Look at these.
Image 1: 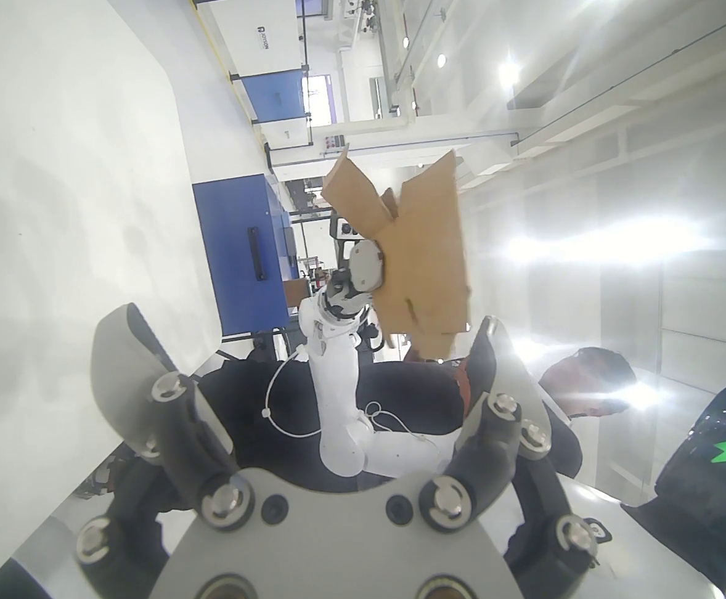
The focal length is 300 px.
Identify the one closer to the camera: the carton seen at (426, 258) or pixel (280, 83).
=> The carton seen at (426, 258).
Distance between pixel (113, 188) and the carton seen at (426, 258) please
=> 41.2 cm.
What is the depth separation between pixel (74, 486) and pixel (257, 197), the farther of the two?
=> 51.8 cm.
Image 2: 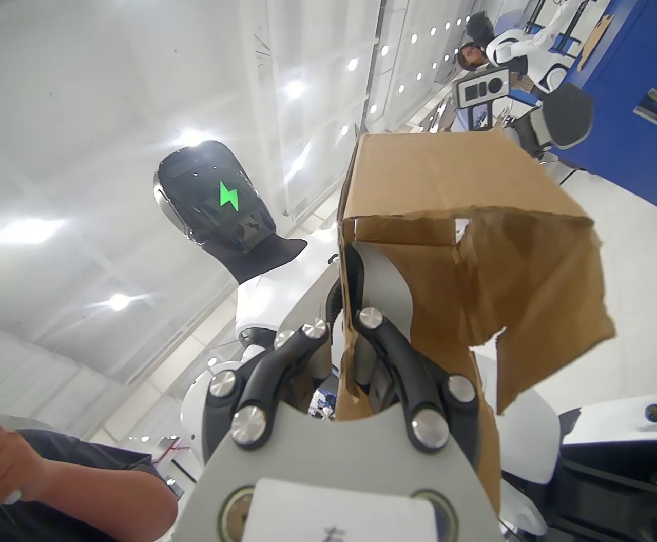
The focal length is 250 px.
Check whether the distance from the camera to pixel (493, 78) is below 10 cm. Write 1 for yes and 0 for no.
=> 0
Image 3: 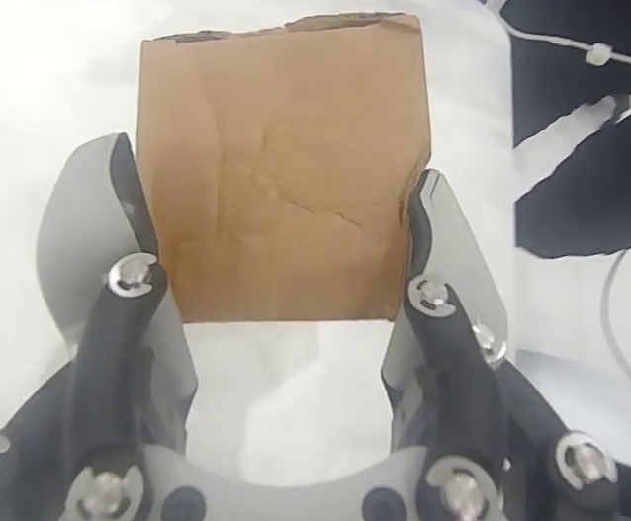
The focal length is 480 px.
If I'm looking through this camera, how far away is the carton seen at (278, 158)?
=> 12.4 cm.
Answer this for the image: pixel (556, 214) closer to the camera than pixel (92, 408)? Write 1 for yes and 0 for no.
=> 0
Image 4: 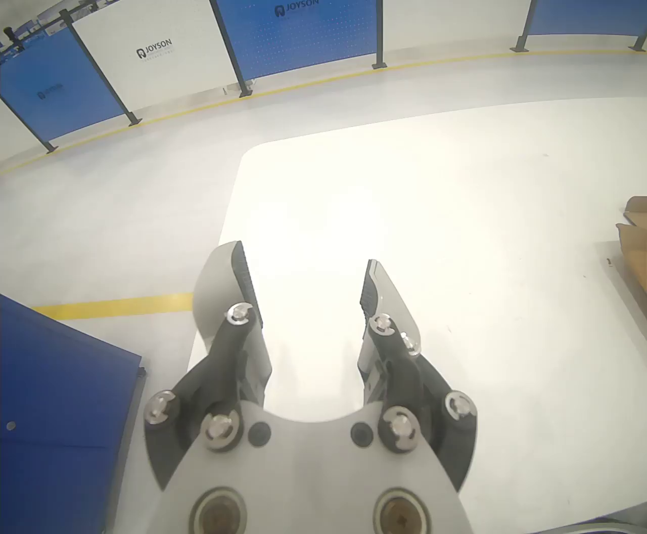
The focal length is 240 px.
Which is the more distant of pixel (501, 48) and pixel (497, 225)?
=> Pixel (501, 48).
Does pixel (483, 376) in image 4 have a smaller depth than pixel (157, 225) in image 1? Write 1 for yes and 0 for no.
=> 1
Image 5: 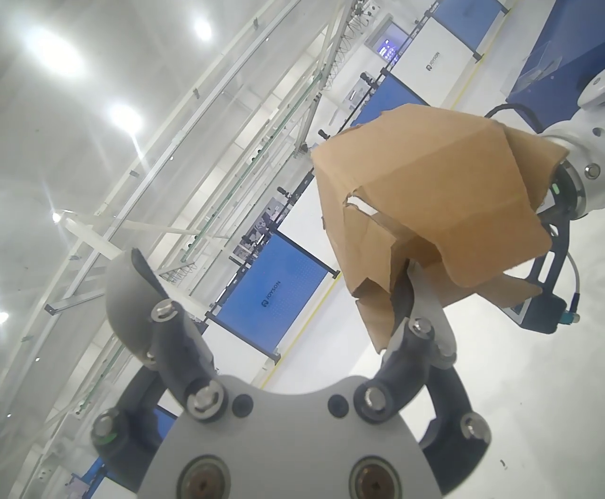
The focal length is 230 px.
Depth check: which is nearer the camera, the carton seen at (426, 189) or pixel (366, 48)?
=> The carton seen at (426, 189).
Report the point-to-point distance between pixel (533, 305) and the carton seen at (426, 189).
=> 19.9 cm.
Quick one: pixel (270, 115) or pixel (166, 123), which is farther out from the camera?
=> Pixel (270, 115).
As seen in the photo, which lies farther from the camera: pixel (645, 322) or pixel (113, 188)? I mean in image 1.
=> Pixel (645, 322).
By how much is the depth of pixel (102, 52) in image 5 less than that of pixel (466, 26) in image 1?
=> 216.4 cm.
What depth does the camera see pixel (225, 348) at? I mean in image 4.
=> 8.2 cm.
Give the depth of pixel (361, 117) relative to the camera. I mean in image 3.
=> 12.4 cm.
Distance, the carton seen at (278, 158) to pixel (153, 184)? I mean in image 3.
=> 3.5 cm.
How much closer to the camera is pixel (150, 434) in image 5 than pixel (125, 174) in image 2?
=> 274.2 cm.
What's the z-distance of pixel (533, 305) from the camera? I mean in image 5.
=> 18.8 cm.
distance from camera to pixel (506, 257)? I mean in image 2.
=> 12.7 cm.
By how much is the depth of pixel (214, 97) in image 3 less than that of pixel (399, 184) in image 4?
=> 25.6 cm.
